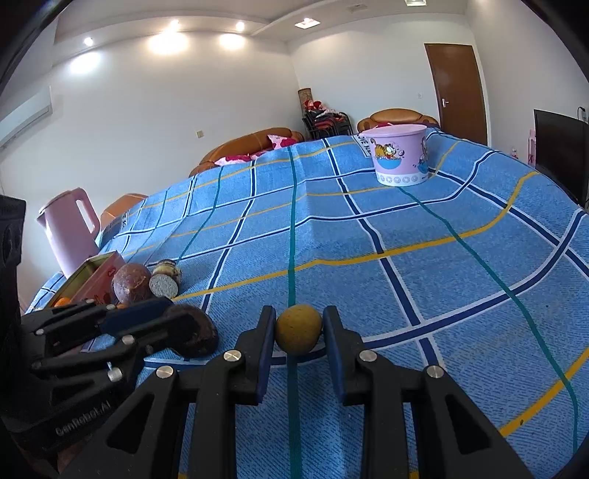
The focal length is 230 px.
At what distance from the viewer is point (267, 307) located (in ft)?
0.38

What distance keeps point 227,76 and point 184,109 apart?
941 millimetres

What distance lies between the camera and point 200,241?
302 mm

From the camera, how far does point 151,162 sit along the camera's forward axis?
1997 millimetres

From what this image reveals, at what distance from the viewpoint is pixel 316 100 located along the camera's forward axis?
3671 mm

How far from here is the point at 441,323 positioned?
0.362ft

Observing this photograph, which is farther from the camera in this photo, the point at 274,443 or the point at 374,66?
the point at 374,66

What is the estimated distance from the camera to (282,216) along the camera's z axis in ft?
0.94

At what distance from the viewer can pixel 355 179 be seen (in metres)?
0.35

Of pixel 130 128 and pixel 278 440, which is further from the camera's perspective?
pixel 130 128

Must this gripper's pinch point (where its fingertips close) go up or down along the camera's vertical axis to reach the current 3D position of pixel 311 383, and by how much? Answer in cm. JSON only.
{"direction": "down", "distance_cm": 3.1}

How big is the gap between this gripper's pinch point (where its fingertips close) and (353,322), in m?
0.03

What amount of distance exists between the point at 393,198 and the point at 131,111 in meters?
2.80

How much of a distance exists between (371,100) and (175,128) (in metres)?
3.22

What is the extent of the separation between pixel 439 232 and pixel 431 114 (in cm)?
410.3

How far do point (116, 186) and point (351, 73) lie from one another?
4.05m

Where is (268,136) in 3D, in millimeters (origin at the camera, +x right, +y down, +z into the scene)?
(-419, -1698, 2959)

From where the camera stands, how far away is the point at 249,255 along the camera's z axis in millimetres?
227

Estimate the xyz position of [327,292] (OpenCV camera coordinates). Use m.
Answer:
(0.021, 0.027, 0.158)

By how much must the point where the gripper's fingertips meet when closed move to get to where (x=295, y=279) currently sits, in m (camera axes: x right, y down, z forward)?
(-0.003, -0.017, 0.048)

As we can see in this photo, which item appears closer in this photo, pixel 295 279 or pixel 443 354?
pixel 443 354

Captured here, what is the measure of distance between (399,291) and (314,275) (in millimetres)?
66

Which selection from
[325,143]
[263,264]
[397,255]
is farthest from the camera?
[325,143]

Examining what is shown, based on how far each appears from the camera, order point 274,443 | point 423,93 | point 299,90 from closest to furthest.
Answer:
point 274,443 < point 423,93 < point 299,90

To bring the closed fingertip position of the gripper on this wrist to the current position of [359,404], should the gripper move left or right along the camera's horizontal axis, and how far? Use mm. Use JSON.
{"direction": "right", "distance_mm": 21}

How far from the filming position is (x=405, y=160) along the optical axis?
0.880 feet

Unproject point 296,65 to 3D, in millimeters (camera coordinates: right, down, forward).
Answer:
(-10, -3759, 3354)
